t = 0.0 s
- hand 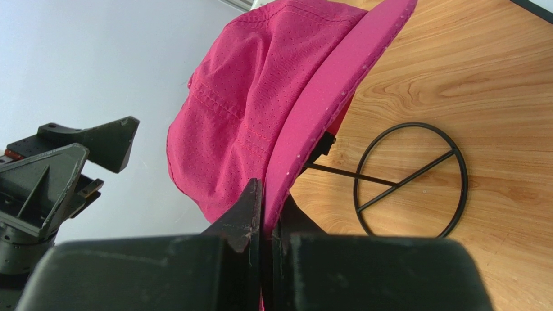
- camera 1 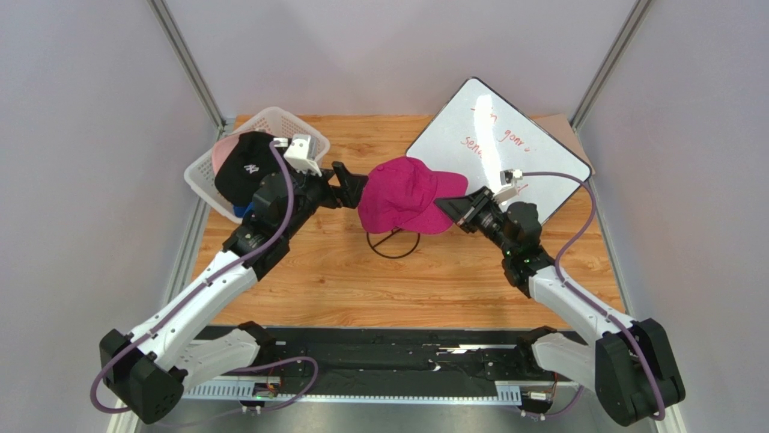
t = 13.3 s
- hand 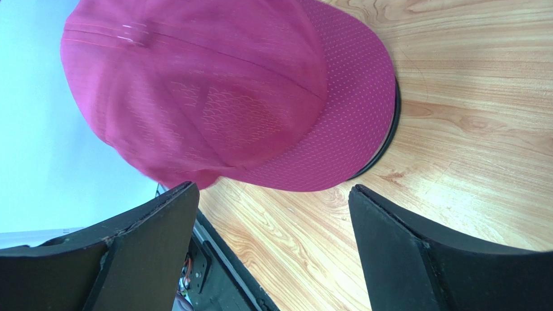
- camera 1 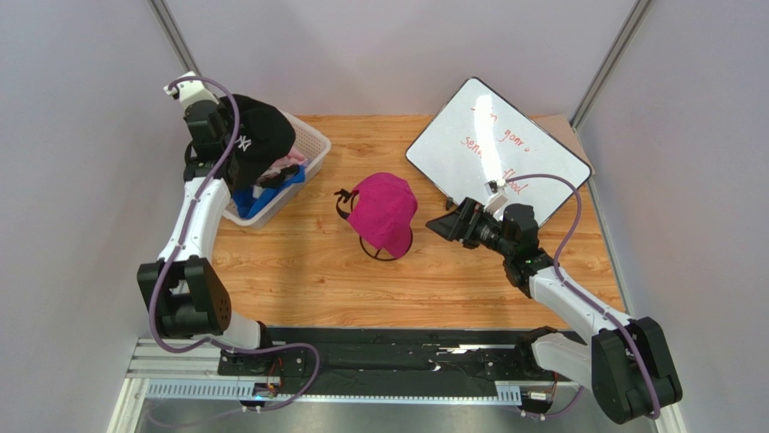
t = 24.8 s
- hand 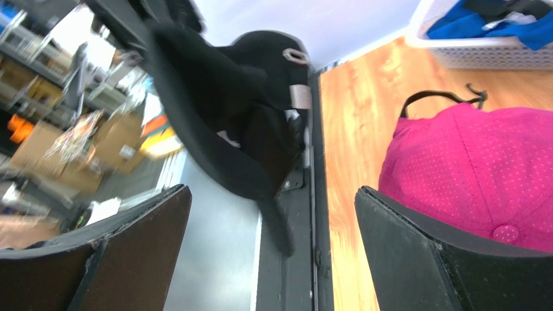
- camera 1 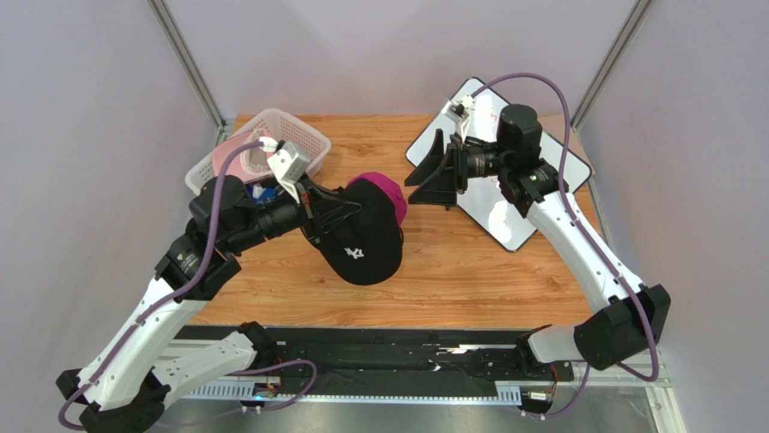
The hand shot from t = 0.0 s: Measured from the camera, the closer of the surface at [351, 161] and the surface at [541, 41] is the surface at [541, 41].
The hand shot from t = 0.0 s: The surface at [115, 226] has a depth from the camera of 0.739 m.
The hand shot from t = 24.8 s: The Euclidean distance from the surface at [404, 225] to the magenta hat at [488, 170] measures 0.164 m.
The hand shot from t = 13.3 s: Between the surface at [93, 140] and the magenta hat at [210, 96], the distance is 0.674 m.
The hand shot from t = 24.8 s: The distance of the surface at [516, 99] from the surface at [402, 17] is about 0.336 m.
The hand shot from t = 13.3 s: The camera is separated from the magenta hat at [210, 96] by 0.173 m.
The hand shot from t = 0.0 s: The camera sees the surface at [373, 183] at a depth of 0.368 m.
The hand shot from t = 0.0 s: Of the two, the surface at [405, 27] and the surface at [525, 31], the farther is the surface at [405, 27].
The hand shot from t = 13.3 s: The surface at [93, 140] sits 0.706 m from the camera.
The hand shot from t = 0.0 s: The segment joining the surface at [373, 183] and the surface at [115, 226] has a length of 0.672 m.
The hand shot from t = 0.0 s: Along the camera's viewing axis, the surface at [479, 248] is 0.246 m out.
